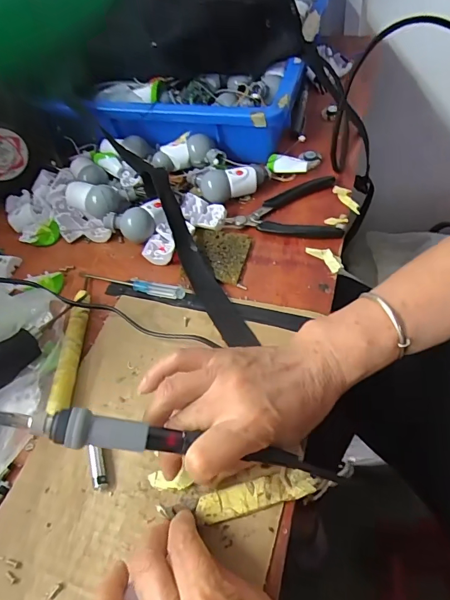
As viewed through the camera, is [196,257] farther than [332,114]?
No

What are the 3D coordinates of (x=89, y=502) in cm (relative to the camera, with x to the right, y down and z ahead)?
(-9.6, 14.3, 30.3)

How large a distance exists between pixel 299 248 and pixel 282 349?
14.9cm

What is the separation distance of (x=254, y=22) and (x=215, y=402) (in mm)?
420

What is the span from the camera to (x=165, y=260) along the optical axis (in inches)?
16.76

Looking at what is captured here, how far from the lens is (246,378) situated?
26.4cm

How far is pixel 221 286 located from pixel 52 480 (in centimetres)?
21.1

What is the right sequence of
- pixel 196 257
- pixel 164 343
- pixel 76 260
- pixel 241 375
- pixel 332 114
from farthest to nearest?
pixel 332 114
pixel 76 260
pixel 196 257
pixel 164 343
pixel 241 375

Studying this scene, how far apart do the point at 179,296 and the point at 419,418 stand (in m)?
0.296

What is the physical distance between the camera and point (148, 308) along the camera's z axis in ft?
1.296

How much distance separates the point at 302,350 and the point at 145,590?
0.552 feet

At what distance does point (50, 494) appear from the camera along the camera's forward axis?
0.307 meters

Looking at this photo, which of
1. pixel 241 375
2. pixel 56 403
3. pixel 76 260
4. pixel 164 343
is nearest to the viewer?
pixel 241 375

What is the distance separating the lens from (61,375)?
13.65 inches

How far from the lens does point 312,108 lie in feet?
1.802

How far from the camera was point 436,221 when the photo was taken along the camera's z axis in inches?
32.37

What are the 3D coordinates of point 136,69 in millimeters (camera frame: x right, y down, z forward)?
(-107, -280, 519)

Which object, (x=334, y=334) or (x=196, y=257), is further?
(x=196, y=257)

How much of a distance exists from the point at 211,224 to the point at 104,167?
156mm

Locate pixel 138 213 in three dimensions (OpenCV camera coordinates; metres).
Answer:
(-0.088, -0.088, 0.434)

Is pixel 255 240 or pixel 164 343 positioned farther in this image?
pixel 255 240

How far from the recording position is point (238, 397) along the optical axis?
255 millimetres

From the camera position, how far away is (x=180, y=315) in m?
0.386
